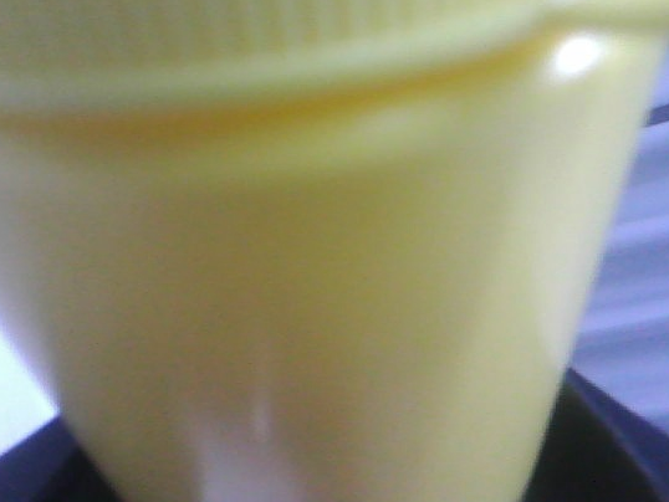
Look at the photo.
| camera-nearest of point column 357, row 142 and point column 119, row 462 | Point column 119, row 462 |
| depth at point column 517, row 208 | 16.7 cm |
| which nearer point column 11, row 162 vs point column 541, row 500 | Point column 541, row 500 |
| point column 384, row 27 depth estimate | 16.1 cm |
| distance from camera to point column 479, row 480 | 7.3 cm |
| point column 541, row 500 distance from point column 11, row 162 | 14.1 cm |
